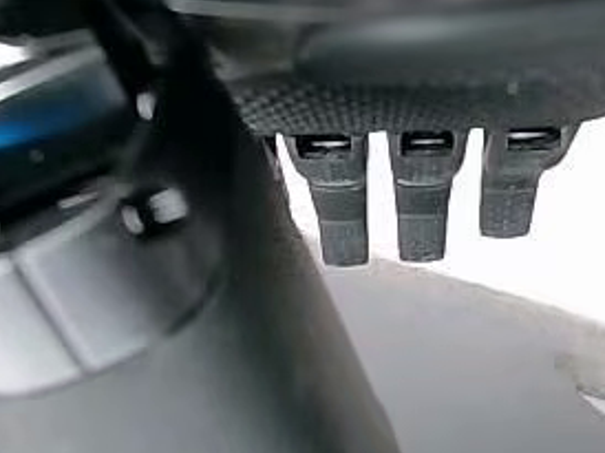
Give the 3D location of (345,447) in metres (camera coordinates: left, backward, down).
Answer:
(-0.005, -0.073, 0.025)

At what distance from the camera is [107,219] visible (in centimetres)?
5.4

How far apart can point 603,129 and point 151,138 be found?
52.6 cm

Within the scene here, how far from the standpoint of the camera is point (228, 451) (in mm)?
62

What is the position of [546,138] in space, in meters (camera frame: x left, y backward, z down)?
(-0.048, -0.134, -0.017)

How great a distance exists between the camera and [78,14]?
0.189ft

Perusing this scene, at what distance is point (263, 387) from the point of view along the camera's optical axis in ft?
0.208

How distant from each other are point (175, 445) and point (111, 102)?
30 millimetres

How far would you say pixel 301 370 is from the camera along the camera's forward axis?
6.8cm

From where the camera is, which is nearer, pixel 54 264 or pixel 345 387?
pixel 54 264

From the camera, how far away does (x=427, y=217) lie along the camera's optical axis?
194mm

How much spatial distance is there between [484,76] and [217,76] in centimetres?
2.6

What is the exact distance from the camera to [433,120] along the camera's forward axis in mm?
102

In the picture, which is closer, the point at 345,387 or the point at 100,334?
the point at 100,334

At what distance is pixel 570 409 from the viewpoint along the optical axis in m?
0.446

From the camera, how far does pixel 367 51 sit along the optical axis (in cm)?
6.5

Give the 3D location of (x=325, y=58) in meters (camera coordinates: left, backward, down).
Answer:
(-0.002, -0.067, -0.016)

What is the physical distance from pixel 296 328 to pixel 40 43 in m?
0.033

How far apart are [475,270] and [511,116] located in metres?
0.497
